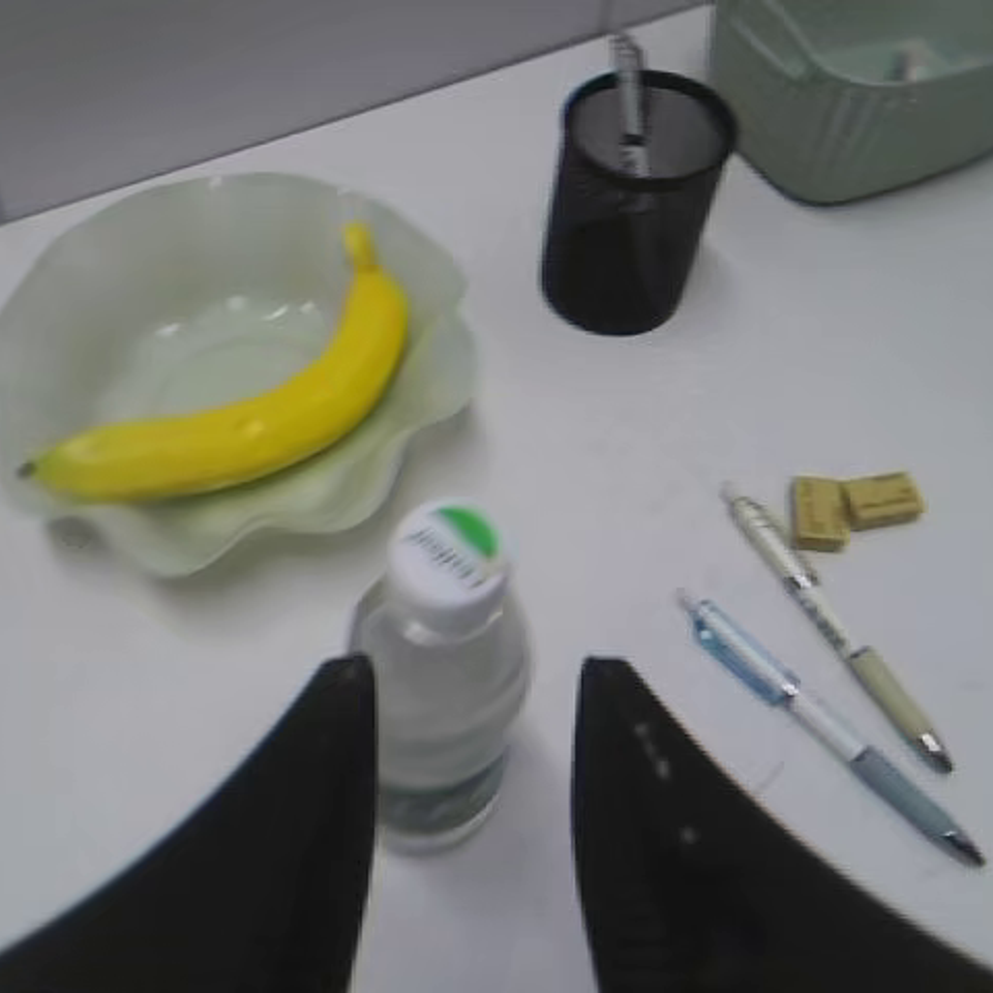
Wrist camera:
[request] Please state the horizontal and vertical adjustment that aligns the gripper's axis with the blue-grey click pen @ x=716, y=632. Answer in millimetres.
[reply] 104mm to the right, 141mm down
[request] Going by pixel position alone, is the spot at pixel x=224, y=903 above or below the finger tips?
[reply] below
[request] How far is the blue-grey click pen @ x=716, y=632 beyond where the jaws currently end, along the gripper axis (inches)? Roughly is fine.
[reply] 11in
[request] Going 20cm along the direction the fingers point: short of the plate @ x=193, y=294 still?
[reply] yes
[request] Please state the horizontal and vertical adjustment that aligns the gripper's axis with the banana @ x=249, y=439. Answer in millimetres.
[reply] 92mm to the left, 72mm down
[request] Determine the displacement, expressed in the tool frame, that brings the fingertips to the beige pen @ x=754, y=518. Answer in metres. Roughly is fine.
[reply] 0.13m to the right, 0.11m down, 0.31m forward
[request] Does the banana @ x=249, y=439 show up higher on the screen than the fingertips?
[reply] yes
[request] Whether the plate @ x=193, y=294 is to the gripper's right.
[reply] no
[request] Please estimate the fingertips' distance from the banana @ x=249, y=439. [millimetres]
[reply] 330mm
